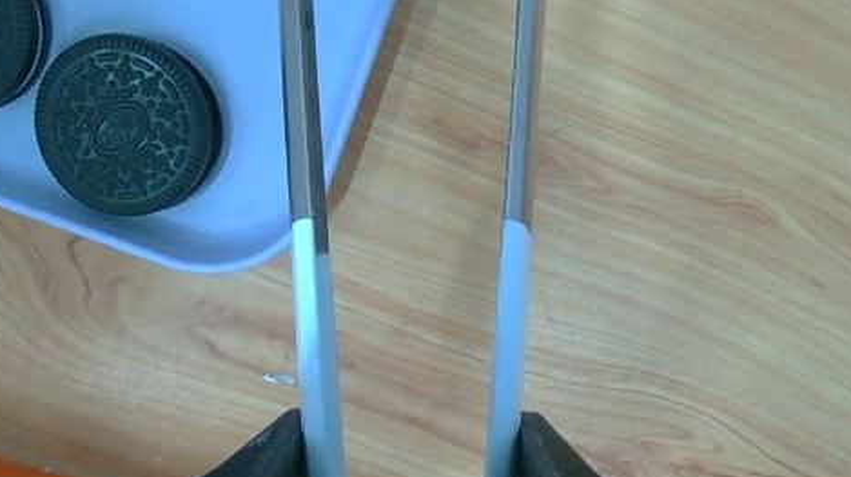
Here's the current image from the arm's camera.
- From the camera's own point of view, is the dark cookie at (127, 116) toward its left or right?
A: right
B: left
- B
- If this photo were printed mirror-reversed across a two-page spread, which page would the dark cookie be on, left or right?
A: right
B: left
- A
